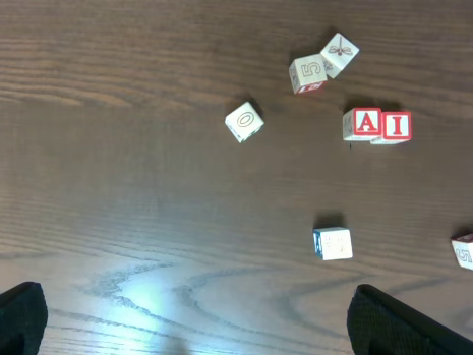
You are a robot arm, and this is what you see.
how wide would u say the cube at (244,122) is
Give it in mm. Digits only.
34
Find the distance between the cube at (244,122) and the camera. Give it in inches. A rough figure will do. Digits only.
14
